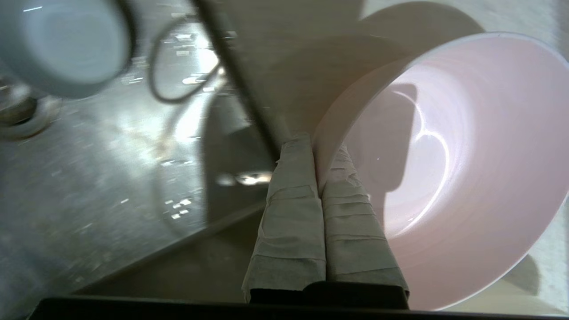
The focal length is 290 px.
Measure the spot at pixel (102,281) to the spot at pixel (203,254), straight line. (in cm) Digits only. 14.0
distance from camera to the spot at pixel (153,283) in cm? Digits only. 38.4
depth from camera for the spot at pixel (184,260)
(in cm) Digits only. 38.2
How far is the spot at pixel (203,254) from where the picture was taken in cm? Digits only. 38.1
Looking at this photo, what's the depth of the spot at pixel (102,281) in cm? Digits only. 37.7
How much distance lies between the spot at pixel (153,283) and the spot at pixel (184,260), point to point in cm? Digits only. 5.4
